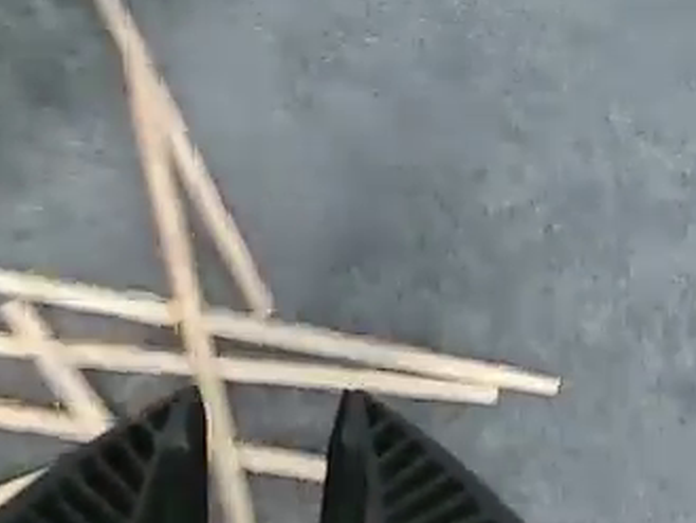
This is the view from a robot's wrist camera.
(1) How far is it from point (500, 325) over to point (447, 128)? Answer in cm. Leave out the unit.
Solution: 6.4
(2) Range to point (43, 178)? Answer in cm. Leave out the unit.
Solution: 26.3
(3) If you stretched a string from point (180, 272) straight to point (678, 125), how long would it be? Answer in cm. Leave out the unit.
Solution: 18.0
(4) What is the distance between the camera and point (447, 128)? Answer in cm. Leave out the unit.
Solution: 31.0
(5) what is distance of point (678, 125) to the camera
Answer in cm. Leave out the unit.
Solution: 34.0
